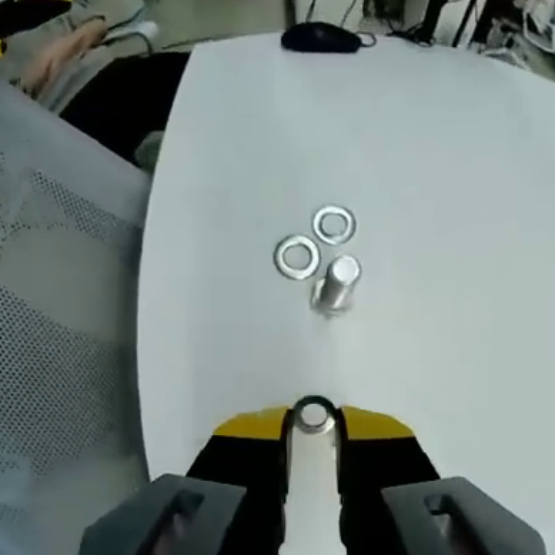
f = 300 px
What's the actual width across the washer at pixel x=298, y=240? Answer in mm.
approx. 36 mm
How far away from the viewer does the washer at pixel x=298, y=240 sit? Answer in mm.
approx. 247 mm
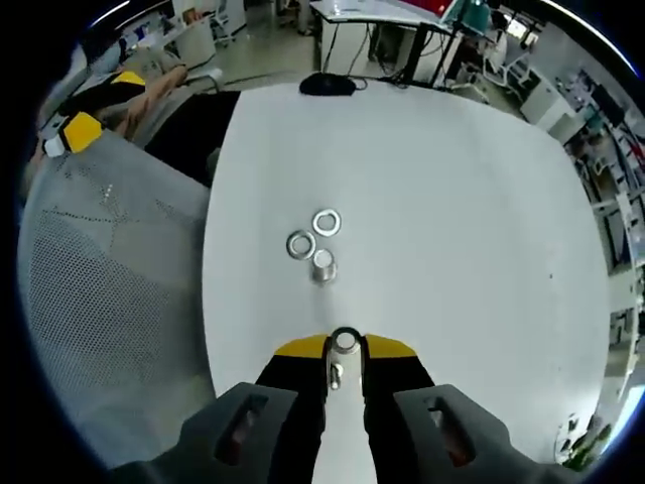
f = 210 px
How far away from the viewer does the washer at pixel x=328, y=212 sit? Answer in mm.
approx. 273 mm
